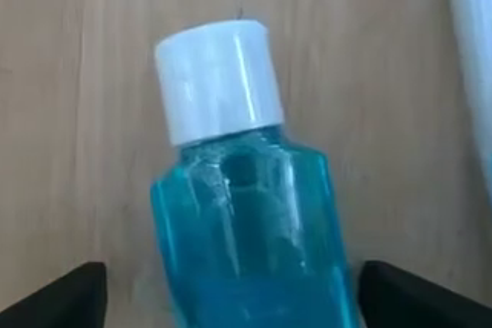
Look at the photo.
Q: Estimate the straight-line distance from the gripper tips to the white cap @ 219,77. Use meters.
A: 0.044
